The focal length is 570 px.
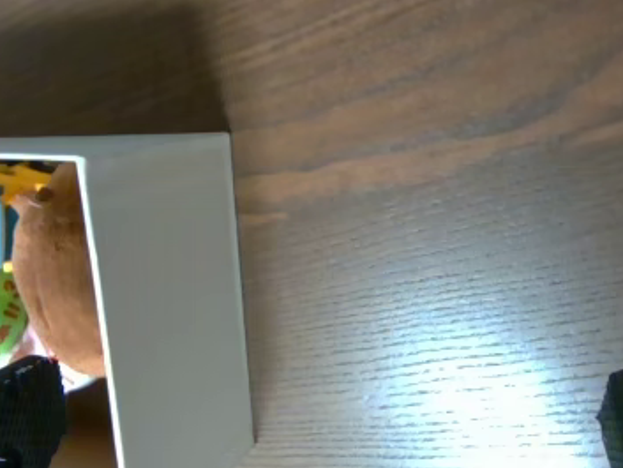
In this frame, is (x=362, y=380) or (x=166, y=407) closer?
(x=166, y=407)

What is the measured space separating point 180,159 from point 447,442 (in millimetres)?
192

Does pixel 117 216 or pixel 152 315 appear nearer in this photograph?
pixel 117 216

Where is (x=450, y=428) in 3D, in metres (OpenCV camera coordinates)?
(0.070, 0.097, 0.290)

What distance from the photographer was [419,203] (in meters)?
0.27

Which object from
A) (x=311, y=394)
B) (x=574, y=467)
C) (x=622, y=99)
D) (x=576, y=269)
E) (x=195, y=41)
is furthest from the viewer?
(x=311, y=394)

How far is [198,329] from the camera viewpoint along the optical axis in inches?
11.22

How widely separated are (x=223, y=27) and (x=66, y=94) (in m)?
0.12

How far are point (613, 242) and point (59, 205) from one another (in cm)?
23.9

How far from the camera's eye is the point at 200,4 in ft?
0.96

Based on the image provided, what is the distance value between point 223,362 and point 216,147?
113 millimetres

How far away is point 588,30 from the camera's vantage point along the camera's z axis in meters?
0.22

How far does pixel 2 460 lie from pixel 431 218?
0.702 ft

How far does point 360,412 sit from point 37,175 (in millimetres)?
212

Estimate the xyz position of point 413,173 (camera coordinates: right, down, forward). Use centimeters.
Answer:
(4.8, -2.8, 26.7)

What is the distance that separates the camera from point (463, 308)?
0.27 metres

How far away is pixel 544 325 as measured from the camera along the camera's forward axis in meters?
0.26

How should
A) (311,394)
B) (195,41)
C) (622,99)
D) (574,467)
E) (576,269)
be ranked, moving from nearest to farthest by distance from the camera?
(622,99)
(576,269)
(574,467)
(195,41)
(311,394)

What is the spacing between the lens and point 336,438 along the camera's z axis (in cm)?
32.0

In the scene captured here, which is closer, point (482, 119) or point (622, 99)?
point (622, 99)

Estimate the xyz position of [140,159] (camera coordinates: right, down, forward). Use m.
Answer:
(-0.071, -0.031, 0.240)

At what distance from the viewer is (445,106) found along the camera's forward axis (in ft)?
0.83

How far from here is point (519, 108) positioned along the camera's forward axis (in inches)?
9.50
